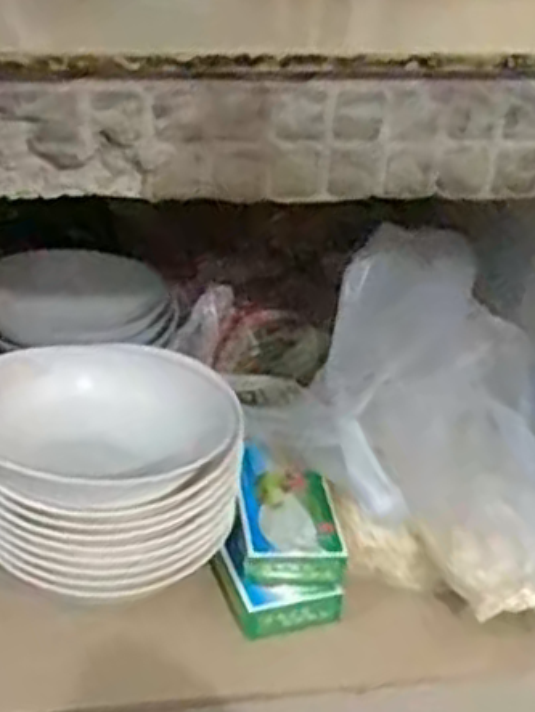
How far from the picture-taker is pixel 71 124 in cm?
42.1

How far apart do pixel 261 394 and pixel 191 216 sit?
0.166 m

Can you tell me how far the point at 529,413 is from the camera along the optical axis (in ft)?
2.283

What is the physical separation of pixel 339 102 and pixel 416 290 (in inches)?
10.94

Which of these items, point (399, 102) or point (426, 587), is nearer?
point (399, 102)

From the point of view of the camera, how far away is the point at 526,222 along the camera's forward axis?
2.405 ft

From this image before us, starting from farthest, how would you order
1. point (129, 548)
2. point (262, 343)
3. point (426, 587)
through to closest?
point (262, 343)
point (426, 587)
point (129, 548)

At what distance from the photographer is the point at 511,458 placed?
0.684 m

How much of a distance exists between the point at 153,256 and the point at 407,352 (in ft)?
0.840

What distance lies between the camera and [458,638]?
0.663 m

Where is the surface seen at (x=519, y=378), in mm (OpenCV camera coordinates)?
(172, 15, 700)

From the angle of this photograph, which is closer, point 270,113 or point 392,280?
point 270,113

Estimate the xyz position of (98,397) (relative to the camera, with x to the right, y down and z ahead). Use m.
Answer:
(-0.115, 0.028, 0.677)

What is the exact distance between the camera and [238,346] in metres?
0.775

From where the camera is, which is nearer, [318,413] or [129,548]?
[129,548]

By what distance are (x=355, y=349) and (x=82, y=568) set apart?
0.719 feet

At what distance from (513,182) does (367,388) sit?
6.71 inches

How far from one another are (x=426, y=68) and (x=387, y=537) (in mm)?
341

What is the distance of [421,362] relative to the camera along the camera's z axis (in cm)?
66.6

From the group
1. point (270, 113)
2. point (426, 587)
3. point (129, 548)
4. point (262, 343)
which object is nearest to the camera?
point (270, 113)

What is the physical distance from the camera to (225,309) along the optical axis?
787 millimetres

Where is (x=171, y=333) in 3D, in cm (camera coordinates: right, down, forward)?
(-7.6, -1.8, 78.8)

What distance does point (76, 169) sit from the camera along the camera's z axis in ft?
1.439
